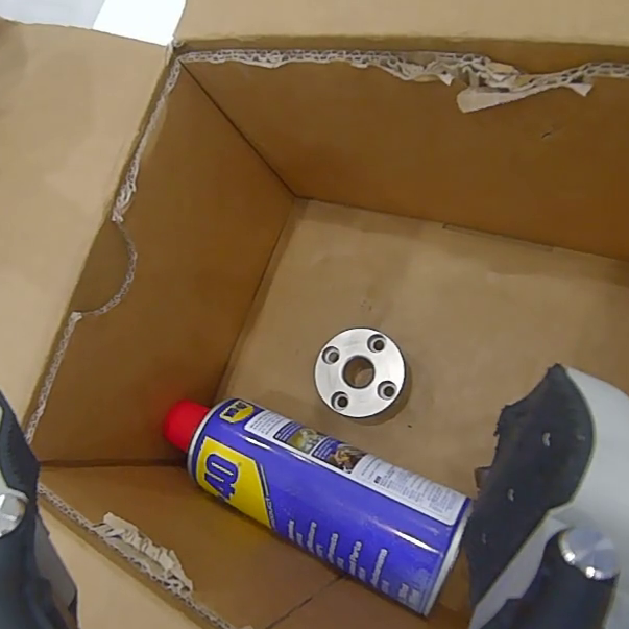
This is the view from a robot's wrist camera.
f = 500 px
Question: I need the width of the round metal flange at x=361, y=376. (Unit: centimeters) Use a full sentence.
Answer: The true width of the round metal flange at x=361, y=376 is 6.0 cm.

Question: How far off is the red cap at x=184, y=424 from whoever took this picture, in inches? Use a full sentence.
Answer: Along the camera's viewing axis, the red cap at x=184, y=424 is 13.1 in out.

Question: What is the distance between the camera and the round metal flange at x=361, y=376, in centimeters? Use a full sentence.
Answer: Along the camera's viewing axis, the round metal flange at x=361, y=376 is 32.1 cm out.

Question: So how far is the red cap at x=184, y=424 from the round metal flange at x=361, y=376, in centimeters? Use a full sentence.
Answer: distance from the red cap at x=184, y=424 to the round metal flange at x=361, y=376 is roughly 12.0 cm

